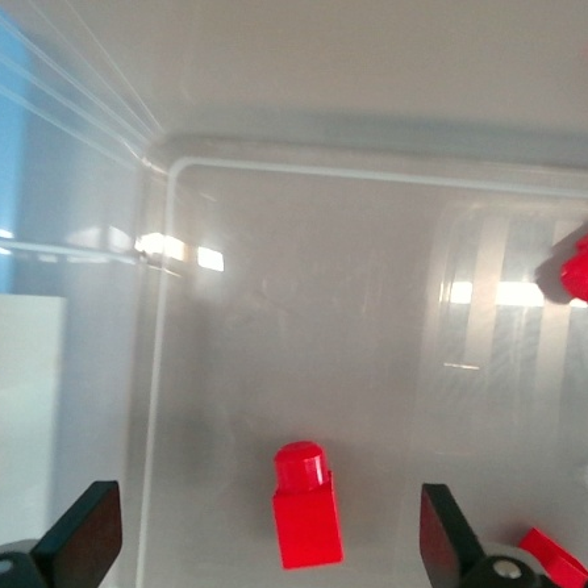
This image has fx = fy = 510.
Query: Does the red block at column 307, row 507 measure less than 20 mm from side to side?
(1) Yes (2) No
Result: 2
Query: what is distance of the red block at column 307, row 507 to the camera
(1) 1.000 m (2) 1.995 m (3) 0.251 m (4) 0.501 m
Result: 3
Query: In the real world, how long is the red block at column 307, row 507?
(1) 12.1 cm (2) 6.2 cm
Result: 2
